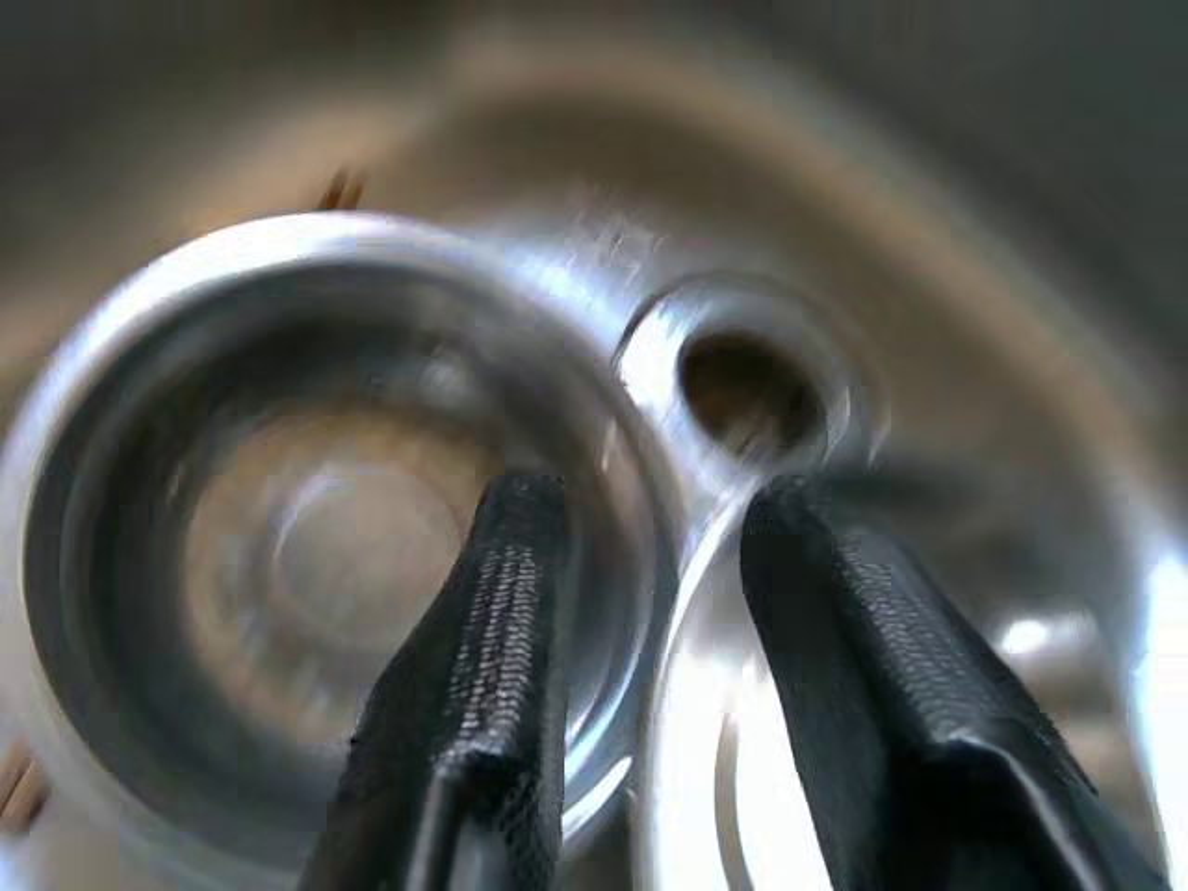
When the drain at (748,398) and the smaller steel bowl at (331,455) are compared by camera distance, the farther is the drain.
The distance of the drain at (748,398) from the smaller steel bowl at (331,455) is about 15.0cm.
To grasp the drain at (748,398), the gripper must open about 5.4cm.
